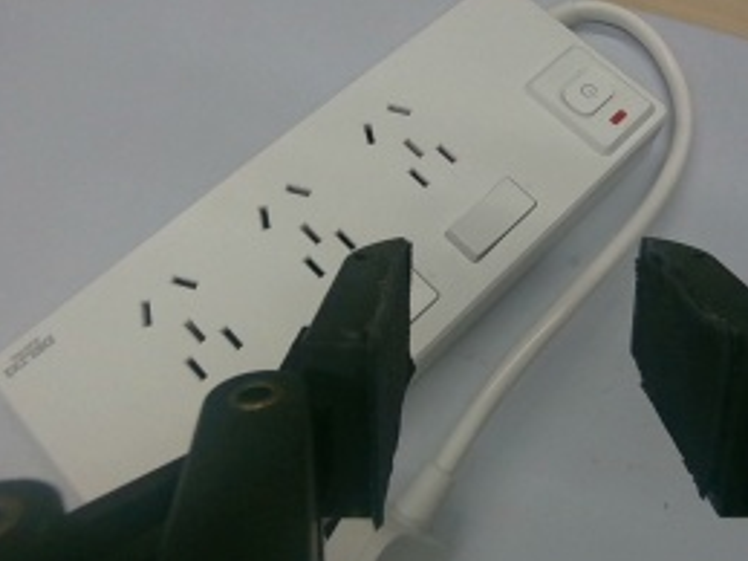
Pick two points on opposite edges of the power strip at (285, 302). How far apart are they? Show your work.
Actual size ≈ 20.8 cm
Edge pixels: (66, 472), (601, 59)
Apparent size = √((601 - 66)² + (472 - 59)²) = 676 px
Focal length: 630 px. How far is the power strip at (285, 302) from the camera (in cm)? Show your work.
Depth = focal length · actual size / apparent size = 630 · 20.8 / 676 = 19.4 cm
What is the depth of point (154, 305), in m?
0.184
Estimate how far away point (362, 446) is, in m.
0.076
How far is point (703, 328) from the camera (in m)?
0.080
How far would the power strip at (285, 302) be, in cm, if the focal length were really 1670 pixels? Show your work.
Depth = focal length · actual size / apparent size = 1670 · 20.8 / 676 = 51.4 cm
